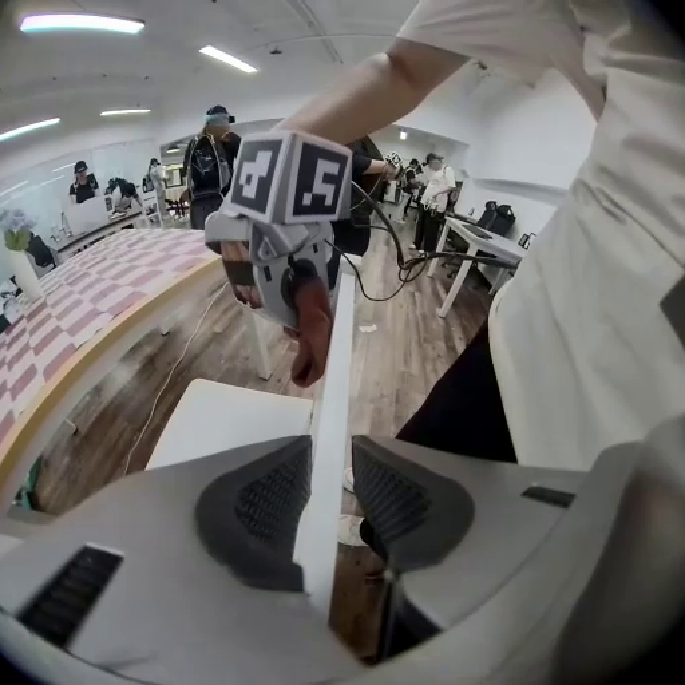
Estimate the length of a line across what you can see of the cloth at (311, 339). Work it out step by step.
Actual span ≈ 12.0 cm
Opposite edges: (309, 386), (315, 278)
Span in pixels = √((315 − 309)² + (386 − 278)²) = 108 px
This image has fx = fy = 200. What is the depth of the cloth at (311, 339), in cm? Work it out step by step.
Distance = focal length × actual span ÷ span in pixels = 200 × 12.0 ÷ 108 = 22.2 cm
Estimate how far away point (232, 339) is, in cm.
126.8
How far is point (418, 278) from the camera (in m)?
2.16
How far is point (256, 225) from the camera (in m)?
0.14
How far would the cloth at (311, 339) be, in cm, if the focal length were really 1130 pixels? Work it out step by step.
Distance = focal length × actual span ÷ span in pixels = 1130 × 12.0 ÷ 108 = 125.6 cm
